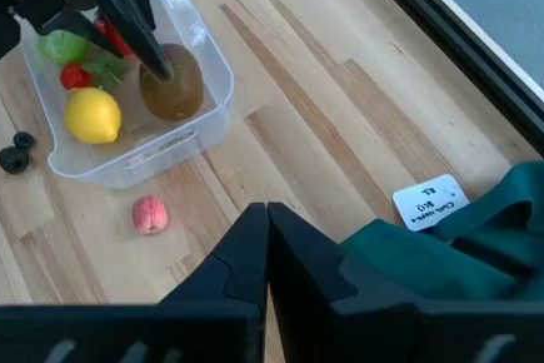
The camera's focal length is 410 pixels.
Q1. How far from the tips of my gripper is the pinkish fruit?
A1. 9.2 inches.

